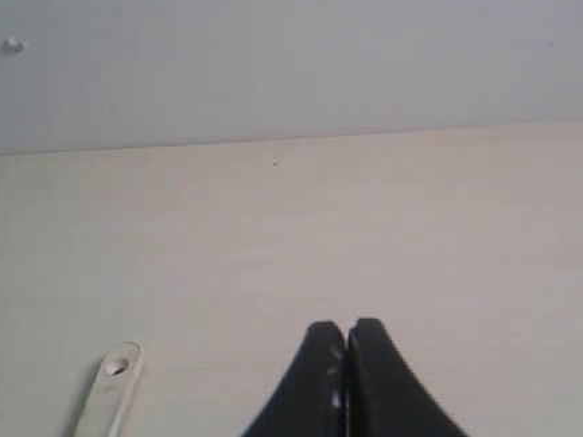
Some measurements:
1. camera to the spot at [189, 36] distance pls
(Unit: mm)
About 658 millimeters
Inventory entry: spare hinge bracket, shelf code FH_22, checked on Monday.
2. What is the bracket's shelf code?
The bracket's shelf code is FH_22.
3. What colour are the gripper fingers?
Black
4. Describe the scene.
A mostly bare, pale surface stretches back to a plain greyish wall. A light-coloured strip with a hole near its rounded end lies at the lower left. The dark fingers of a gripper reach in from the bottom edge.
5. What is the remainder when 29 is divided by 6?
The remainder is 5
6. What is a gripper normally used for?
Grasping and holding objects
